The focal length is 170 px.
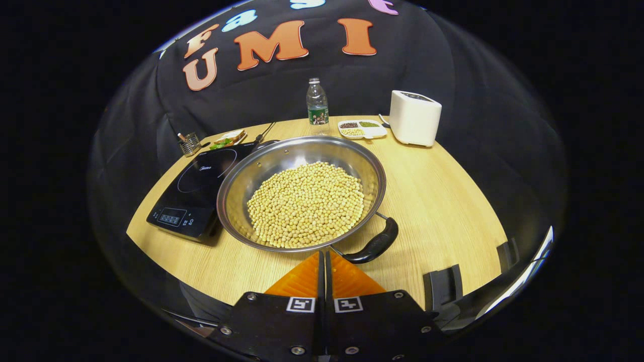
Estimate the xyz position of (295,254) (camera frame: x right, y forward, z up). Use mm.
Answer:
(-38, 206, -110)

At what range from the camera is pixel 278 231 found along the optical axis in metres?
0.22

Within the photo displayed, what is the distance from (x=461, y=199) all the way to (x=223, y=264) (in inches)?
18.21

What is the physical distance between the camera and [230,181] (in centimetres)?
24.9

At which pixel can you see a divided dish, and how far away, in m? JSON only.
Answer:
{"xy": [363, 128], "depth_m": 0.500}

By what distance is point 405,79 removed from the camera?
0.57 meters

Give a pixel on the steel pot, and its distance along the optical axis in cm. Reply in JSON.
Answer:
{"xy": [302, 190], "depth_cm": 28.9}

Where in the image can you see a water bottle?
(317, 105)

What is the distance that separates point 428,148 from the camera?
1.350 feet

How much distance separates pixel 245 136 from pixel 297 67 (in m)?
0.45

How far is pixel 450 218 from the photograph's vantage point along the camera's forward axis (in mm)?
218

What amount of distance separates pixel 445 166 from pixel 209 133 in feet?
3.88

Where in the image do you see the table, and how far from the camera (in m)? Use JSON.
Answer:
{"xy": [443, 200], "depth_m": 0.254}

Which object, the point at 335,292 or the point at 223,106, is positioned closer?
the point at 335,292

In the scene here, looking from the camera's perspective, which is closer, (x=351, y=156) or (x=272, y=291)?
(x=272, y=291)

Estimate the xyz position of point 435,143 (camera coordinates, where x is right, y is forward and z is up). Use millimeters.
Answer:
(381, 433, 163)

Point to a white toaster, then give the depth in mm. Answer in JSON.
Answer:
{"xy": [415, 117], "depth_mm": 354}

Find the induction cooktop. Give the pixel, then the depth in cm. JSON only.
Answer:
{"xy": [193, 194], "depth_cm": 26.2}

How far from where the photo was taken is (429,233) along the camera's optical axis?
0.682 ft

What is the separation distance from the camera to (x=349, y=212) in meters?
0.24

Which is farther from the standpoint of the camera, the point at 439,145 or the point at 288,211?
the point at 439,145

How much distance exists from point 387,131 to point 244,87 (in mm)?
722

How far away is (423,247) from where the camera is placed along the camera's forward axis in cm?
19.1
